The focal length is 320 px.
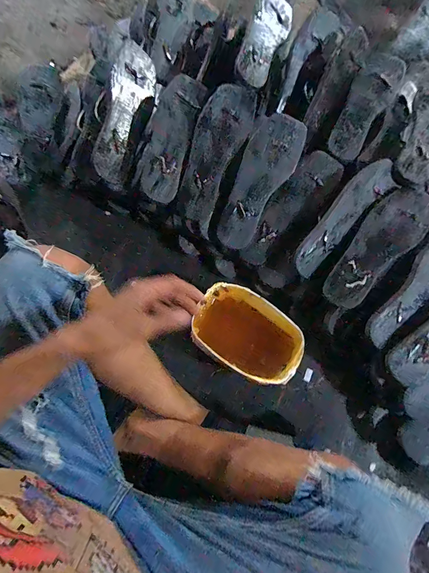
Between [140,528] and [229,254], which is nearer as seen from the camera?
[140,528]

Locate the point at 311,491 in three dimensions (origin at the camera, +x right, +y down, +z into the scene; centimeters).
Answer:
(12.2, 25.7, 39.7)

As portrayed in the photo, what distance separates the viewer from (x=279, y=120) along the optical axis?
1.965ft

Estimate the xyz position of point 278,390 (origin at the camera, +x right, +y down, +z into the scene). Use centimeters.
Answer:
(13.0, 21.1, 64.4)

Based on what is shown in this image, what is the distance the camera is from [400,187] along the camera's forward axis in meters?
0.578

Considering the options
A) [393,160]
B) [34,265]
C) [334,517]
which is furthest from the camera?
[393,160]

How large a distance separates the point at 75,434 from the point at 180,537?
197 mm

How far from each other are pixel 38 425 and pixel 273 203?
525mm

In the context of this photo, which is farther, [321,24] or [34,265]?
[321,24]

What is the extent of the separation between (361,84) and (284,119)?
171 mm

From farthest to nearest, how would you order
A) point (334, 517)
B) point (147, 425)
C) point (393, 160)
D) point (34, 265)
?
point (393, 160)
point (147, 425)
point (34, 265)
point (334, 517)

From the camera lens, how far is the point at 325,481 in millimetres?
396

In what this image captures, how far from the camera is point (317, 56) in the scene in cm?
62.1

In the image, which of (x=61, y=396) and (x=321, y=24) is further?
(x=321, y=24)

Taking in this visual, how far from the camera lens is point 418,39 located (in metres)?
0.943

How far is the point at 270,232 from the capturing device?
62.0 centimetres

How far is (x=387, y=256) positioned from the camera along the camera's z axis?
1.860 ft

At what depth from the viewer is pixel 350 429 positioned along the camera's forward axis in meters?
0.605

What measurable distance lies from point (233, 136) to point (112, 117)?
0.732 feet

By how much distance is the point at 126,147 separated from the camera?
0.589 m

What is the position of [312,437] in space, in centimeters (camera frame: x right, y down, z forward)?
(19.1, 29.4, 61.7)

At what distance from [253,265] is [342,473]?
14.84 inches

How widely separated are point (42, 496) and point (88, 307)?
236mm
